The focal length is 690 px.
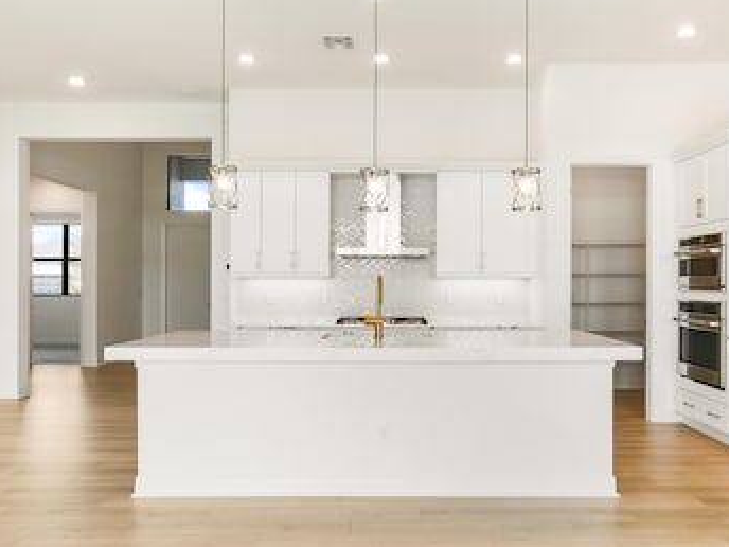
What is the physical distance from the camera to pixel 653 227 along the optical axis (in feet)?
18.9

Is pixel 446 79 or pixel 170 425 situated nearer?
pixel 170 425

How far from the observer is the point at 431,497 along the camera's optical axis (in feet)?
12.2

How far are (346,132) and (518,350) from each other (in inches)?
140

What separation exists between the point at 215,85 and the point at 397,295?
2.60 metres

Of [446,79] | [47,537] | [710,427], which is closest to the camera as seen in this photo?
[47,537]

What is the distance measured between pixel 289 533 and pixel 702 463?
9.36 ft

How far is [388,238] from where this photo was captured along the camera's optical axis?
641 cm

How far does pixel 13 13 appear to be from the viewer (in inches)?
191

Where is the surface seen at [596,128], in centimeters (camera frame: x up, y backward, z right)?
(124, -585, 199)

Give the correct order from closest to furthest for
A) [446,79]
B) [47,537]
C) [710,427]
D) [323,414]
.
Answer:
1. [47,537]
2. [323,414]
3. [710,427]
4. [446,79]

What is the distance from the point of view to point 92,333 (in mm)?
9279

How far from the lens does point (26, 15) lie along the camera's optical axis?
16.0 feet

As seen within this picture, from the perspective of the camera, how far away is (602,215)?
303 inches

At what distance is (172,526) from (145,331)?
7.87 metres

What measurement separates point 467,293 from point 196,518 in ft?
12.4

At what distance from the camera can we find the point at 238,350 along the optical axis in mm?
3688

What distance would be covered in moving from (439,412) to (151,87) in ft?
14.7

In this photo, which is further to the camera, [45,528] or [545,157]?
[545,157]

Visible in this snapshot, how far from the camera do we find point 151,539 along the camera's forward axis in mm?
3152

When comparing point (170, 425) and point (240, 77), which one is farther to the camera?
point (240, 77)

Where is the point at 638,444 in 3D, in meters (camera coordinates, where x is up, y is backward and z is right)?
(-1.25, -4.94, 2.02)

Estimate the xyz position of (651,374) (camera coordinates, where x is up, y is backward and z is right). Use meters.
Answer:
(-0.86, -5.73, 2.44)
